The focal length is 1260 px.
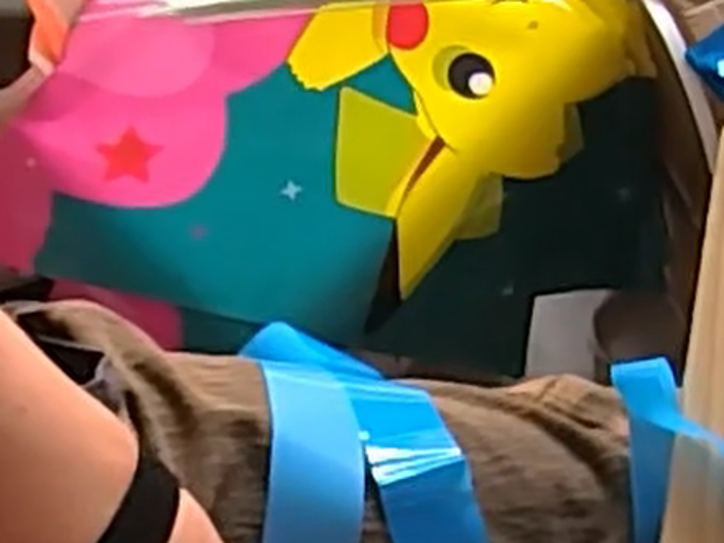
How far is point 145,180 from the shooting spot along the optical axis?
0.892 meters

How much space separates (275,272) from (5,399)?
19.09 inches

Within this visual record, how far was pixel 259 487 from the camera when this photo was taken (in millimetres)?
551

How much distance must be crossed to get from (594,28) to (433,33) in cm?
11.7

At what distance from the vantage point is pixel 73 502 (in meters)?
0.383

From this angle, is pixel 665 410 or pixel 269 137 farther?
pixel 269 137

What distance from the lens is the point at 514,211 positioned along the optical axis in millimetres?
940

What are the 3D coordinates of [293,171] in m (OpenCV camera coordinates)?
(-0.045, -0.068, 0.886)

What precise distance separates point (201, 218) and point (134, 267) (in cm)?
5.5

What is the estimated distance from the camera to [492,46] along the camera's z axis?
35.47 inches

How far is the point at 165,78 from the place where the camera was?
36.14 inches

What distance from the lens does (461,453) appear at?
22.17 inches

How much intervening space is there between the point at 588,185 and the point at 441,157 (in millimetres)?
148

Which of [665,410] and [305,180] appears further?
[305,180]

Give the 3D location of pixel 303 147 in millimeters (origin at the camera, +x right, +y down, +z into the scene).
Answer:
(-39, -86, 893)

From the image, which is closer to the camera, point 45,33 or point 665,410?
point 665,410

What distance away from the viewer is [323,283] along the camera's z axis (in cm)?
84.9

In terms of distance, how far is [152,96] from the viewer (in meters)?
0.914

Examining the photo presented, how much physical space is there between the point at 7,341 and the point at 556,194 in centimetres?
63.2

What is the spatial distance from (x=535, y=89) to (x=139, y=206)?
0.283 metres

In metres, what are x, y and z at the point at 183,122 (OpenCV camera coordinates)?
(-0.120, -0.103, 0.901)
